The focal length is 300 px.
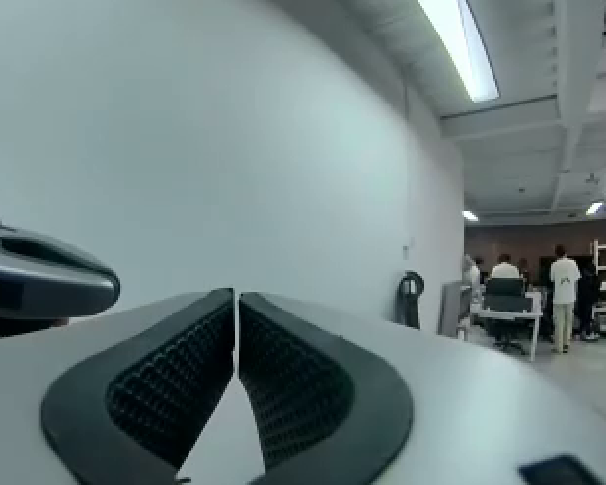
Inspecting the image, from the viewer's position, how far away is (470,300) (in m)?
3.140

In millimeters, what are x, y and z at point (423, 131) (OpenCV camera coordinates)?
(1069, -895, 2436)

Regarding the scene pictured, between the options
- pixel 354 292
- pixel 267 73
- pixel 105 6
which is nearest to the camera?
pixel 105 6

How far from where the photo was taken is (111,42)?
529mm

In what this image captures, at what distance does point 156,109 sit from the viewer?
669 mm

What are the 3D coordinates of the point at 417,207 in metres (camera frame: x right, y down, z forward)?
(0.864, -0.229, 2.268)

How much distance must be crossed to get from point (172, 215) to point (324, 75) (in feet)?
3.248

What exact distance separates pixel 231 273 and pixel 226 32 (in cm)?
80.9

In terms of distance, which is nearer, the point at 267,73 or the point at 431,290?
the point at 267,73

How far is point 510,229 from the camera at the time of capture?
17.816 ft

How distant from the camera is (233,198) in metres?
0.917

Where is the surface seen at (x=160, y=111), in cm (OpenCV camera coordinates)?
(-37.7, -33.8, 67.8)

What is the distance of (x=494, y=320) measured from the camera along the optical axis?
16.560 ft

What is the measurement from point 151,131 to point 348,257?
1.087 meters

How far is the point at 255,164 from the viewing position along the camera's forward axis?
3.190 ft

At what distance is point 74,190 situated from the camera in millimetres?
545

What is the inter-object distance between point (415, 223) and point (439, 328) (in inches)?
50.58

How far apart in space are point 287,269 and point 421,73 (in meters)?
1.993

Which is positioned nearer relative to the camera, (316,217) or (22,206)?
(22,206)

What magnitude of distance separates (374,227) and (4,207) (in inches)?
63.38

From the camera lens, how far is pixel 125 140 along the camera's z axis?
2.028 ft

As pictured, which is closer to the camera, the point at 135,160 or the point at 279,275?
the point at 135,160

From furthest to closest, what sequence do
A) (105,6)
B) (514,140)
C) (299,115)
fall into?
(514,140) → (299,115) → (105,6)
